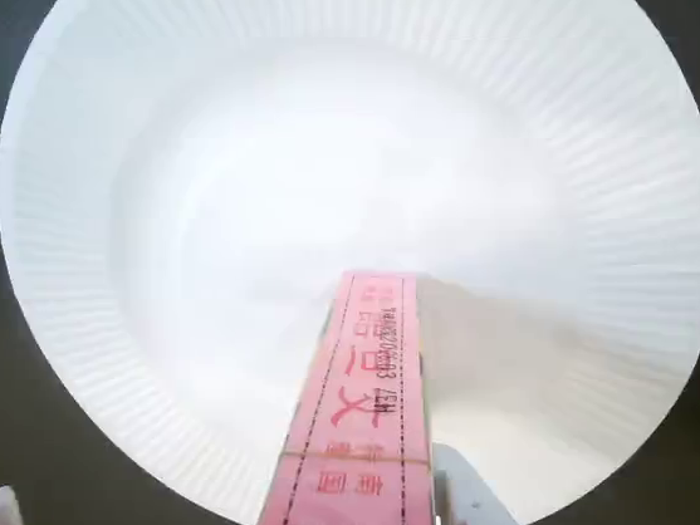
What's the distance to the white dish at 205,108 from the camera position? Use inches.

About 4.2 in from the camera.

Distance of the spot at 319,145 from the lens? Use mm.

It's 110 mm away.

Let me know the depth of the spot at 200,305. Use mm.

124 mm, roughly.

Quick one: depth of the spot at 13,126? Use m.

It's 0.104 m away.

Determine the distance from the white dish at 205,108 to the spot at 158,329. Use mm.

Around 64 mm.

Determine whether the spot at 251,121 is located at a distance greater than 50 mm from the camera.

yes

